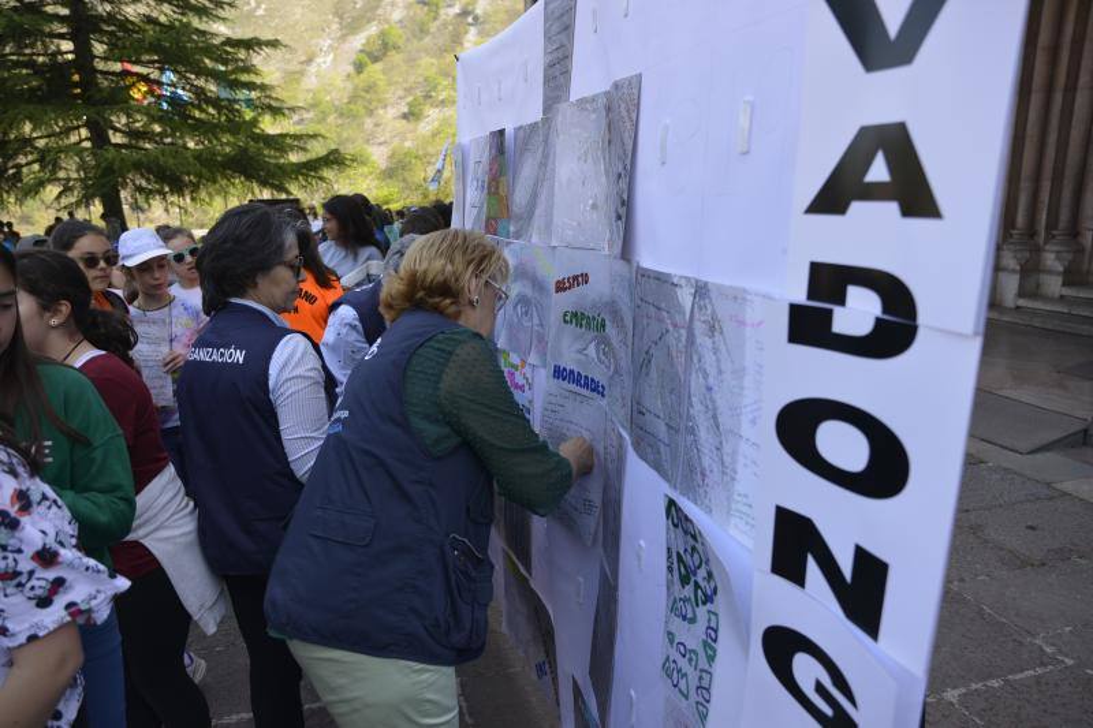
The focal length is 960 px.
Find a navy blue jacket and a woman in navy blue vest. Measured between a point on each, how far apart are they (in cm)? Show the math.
Navy blue jacket: at (388, 527), depth ≈ 171.5 cm
Woman in navy blue vest: at (413, 496), depth ≈ 171.1 cm
Offset in the image plane ≈ 7.2 cm
Depth offset = 171.5 − 171.1 = 0.4 cm
Distance = √(offset in the image plane² + depth offset²) = √(7.2² + 0.4²) = 7.2 cm
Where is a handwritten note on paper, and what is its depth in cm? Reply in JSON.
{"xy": [723, 407], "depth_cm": 142.1}
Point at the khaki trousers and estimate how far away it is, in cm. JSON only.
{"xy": [379, 689], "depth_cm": 176.6}
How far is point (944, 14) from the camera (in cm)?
104.0
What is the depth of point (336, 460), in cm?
176.6
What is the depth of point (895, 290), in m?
1.102
